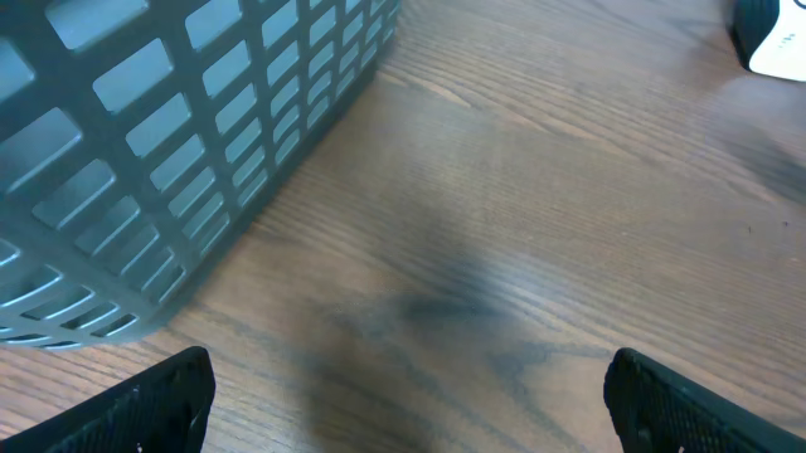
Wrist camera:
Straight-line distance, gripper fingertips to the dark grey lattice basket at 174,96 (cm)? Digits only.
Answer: 12.7
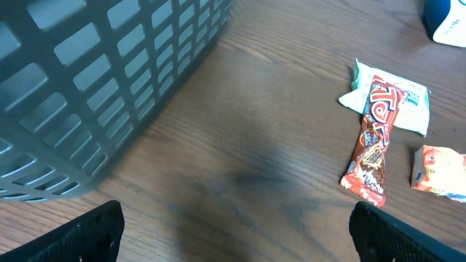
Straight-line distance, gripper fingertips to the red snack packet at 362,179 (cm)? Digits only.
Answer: 23.5
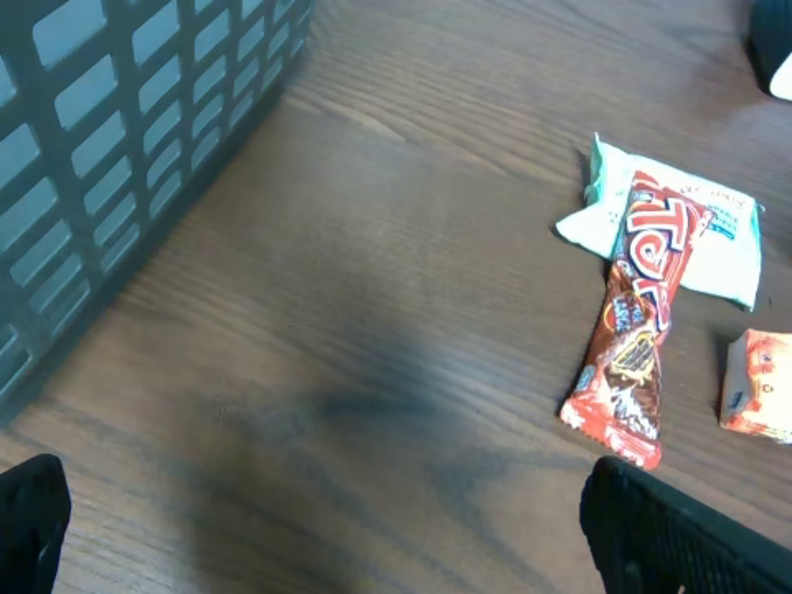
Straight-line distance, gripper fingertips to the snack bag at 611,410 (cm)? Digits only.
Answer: 23.2
